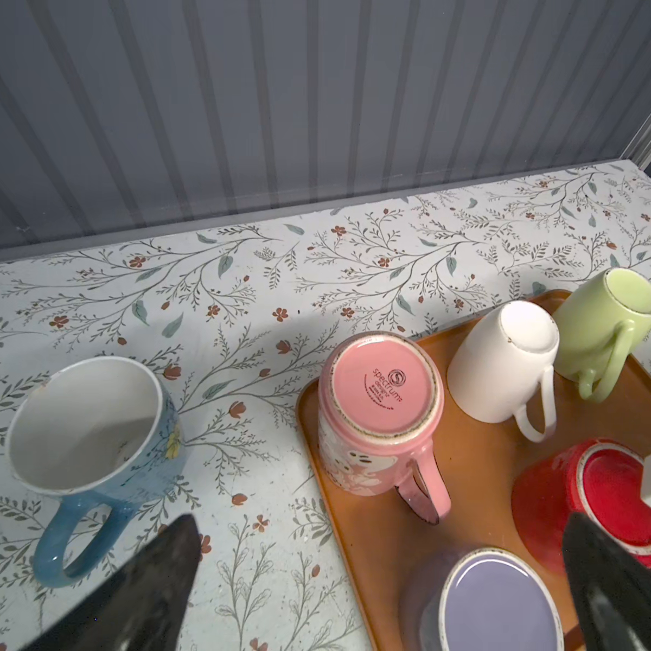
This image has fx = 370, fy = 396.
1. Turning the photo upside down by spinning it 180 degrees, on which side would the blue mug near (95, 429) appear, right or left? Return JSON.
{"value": "right"}
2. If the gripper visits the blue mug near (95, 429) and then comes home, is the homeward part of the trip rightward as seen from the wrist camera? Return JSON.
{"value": "yes"}
